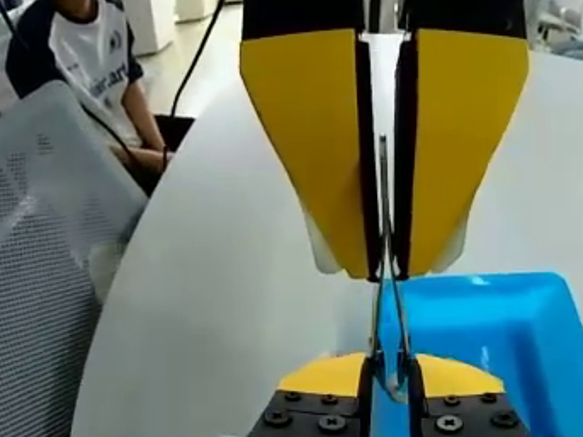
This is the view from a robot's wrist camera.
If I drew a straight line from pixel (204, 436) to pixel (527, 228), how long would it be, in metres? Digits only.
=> 0.307
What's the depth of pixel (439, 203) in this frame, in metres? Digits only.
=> 0.059
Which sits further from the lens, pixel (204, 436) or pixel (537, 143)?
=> pixel (537, 143)
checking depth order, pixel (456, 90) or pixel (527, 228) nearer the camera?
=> pixel (456, 90)
